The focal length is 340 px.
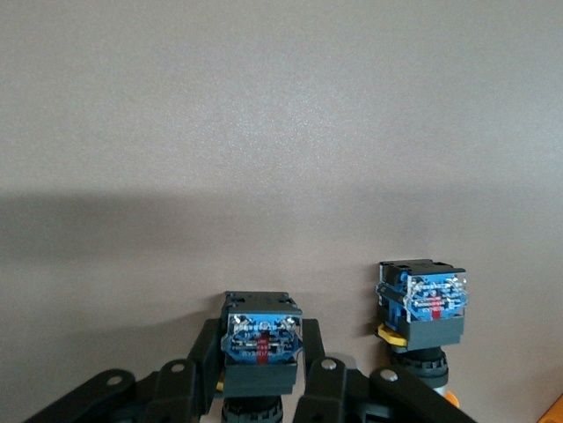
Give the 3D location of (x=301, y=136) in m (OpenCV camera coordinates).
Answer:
(0.008, -0.036, 0.162)

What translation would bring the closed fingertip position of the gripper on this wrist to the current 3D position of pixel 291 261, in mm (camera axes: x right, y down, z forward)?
(15, -36, 5)

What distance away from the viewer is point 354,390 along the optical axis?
0.355ft

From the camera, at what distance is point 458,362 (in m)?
0.204

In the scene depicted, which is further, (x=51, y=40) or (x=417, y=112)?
(x=417, y=112)

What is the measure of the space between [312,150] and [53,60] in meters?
0.114

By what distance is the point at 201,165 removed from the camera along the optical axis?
0.152 meters

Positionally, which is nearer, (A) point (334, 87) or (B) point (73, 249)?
(B) point (73, 249)

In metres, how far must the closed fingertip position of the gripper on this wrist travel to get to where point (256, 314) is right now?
0.031

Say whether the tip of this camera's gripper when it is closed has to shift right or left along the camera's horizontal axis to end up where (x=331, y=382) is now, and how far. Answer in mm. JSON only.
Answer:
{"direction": "right", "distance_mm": 26}

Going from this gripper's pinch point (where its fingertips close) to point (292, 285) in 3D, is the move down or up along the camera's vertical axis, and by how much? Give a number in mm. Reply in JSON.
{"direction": "up", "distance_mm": 24}

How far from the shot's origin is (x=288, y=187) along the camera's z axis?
164 mm

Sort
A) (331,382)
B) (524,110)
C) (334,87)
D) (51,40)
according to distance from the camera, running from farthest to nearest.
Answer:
1. (524,110)
2. (334,87)
3. (51,40)
4. (331,382)

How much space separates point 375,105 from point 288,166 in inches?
2.13

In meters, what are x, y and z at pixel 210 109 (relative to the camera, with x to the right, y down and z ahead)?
(-0.032, -0.046, 0.150)

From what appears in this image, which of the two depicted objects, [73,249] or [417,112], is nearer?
[73,249]

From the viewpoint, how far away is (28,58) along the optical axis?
0.131 meters

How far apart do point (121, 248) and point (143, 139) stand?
0.048 meters

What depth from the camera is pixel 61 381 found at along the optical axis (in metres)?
0.147

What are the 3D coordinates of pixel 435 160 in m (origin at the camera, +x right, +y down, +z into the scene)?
(0.082, -0.028, 0.183)

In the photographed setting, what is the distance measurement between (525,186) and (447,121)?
0.224ft

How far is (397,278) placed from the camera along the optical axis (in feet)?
0.542

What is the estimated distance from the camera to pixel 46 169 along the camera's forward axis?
0.449 feet

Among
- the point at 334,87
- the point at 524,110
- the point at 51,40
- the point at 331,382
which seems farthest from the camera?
the point at 524,110

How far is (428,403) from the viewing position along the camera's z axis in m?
0.094

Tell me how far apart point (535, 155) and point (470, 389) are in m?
0.147

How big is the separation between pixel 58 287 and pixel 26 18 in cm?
10.7
